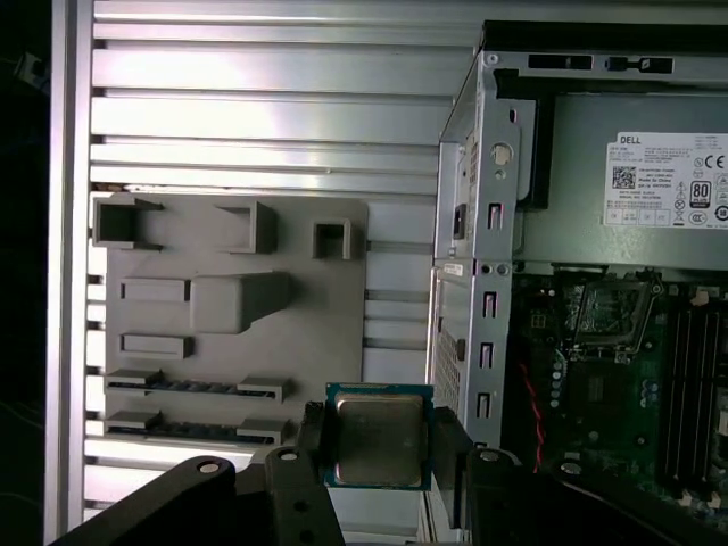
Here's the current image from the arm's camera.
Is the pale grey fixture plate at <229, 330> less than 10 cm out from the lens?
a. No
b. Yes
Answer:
a
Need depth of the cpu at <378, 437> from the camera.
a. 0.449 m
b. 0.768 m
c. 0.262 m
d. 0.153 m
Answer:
d
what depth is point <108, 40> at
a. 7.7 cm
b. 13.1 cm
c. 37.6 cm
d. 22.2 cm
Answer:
c
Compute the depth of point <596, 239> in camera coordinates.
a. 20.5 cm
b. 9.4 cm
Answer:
a
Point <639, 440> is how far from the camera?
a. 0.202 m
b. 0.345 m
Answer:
b
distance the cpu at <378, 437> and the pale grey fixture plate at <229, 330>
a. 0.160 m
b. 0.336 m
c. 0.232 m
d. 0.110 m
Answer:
d
